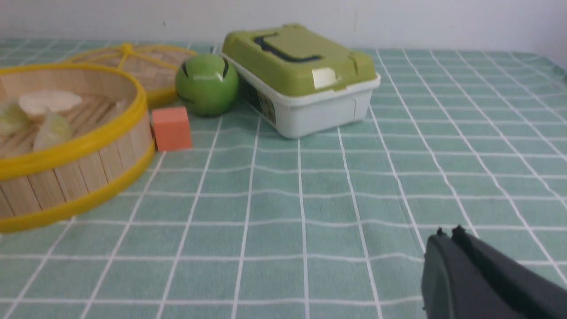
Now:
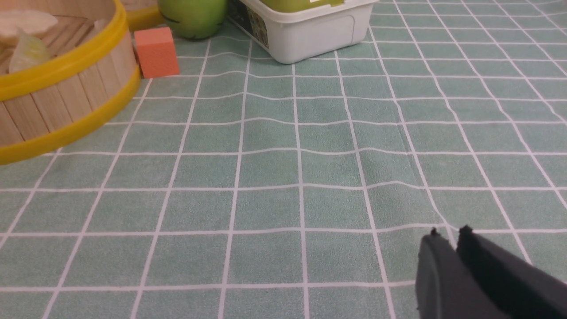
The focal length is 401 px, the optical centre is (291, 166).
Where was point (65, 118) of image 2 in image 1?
[83, 189]
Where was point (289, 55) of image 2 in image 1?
[295, 132]
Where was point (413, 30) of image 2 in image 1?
[411, 109]
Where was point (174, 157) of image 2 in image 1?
[183, 226]
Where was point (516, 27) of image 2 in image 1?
[509, 107]
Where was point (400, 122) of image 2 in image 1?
[401, 195]
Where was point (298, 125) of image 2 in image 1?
[303, 197]
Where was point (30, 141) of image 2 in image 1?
[48, 210]
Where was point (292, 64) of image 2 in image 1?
[298, 140]
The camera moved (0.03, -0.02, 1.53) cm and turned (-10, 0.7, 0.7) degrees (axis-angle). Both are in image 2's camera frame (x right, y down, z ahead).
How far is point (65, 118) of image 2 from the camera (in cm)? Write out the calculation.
Same point in image 1: (83, 189)
Lens distortion: small
Corrected for the turn = (83, 189) rotated by (10, -0.7, -0.7) degrees = (76, 121)
Disparity in x = 76 - 65 = 11 px
Pixels from centre = 76 - 291 = -215 px
Depth = (focal length * move right - pixels from centre * move ahead) / disparity = (401 * 0.03 - (-215) * 1.53) / 11 = (12.03 - (-328.95)) / 11 = 340.98 / 11 = 31.0 cm
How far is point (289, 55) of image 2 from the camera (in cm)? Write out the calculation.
Same point in image 1: (295, 132)
Lens distortion: small
Corrected for the turn = (295, 132) rotated by (10, -0.7, -0.7) degrees = (289, 60)
Disparity in y = 60 - 55 = 5 px, too small to triangulate
Depth ~ 41.9 cm
